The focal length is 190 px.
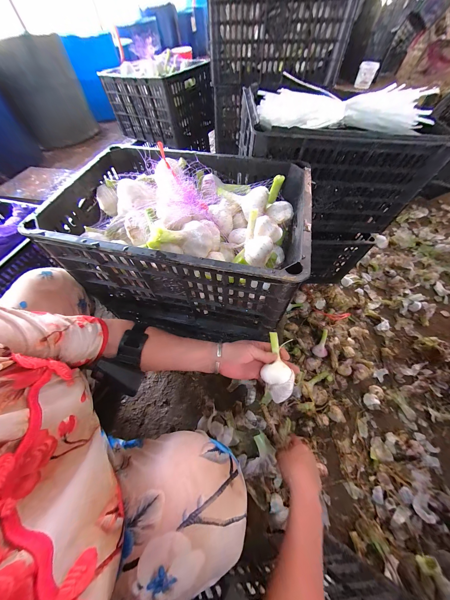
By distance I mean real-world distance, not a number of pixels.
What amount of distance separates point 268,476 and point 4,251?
3.167 feet

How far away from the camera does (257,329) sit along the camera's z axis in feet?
1.398

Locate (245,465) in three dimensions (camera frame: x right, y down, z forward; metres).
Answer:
(0.049, 0.401, 0.471)

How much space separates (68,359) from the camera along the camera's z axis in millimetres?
242

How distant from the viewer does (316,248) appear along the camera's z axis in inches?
25.03

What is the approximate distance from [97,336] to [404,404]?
908 mm

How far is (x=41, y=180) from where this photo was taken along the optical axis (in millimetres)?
1009

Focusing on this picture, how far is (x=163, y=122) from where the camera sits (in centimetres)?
87.1

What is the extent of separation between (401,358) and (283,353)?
2.215 feet

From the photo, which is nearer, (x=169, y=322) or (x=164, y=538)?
(x=164, y=538)

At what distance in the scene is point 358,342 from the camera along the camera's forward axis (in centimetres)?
72.5

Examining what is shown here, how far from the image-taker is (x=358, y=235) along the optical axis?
584 millimetres

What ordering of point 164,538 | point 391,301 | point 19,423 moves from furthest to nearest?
1. point 391,301
2. point 164,538
3. point 19,423

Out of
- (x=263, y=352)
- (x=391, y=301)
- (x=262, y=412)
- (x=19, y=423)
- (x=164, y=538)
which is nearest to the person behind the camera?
(x=19, y=423)

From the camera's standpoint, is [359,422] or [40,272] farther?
[359,422]

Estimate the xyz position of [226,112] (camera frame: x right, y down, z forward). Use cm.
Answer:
(0.7, -79.8, 82.3)

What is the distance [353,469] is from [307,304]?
1.658 feet

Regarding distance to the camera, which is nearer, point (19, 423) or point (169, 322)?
point (19, 423)

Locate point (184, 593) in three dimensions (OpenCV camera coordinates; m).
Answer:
(-0.038, 0.281, 0.186)

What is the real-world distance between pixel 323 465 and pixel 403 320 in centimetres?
65.7

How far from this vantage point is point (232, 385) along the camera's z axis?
22.47 inches

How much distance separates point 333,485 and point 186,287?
665 mm

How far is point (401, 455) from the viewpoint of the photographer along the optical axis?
0.574m
